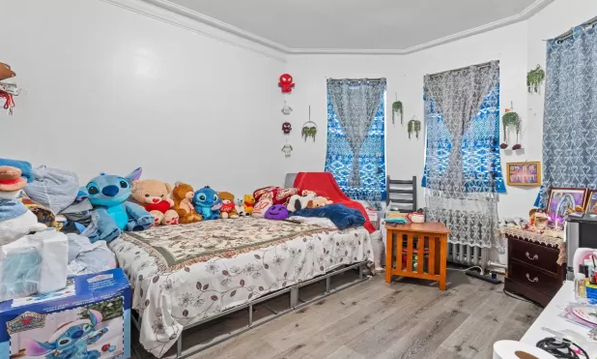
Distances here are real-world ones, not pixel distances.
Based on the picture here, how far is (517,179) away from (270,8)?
3.11 metres

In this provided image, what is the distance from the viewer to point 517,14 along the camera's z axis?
9.81 ft

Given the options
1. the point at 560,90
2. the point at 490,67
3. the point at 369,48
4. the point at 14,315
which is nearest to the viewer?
the point at 14,315

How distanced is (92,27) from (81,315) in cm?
240

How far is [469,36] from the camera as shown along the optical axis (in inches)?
134

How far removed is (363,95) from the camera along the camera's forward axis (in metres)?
3.99

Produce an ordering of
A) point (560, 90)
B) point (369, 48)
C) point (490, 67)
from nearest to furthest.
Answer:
point (560, 90)
point (490, 67)
point (369, 48)

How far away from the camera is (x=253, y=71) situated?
377 cm

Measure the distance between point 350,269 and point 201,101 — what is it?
2450 mm

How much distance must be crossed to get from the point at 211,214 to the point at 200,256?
47.0 inches

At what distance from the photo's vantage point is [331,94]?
4.03 meters

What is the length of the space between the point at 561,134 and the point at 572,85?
0.41 meters

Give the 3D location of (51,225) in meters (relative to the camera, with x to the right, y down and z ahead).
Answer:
(-1.54, 0.29, 1.82)

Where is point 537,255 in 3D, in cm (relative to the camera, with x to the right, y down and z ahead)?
(195, 62, 244)

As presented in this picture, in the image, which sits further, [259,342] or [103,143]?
[103,143]

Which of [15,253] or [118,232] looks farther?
[118,232]

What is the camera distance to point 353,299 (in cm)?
257

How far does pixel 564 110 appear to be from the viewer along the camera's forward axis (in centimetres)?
259

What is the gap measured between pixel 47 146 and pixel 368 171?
3451 millimetres

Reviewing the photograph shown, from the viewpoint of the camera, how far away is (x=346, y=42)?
3.73 metres

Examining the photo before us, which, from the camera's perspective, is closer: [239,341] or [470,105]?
[239,341]

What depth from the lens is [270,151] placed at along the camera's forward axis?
404 cm

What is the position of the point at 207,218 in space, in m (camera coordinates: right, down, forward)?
(-0.93, 0.39, 3.00)
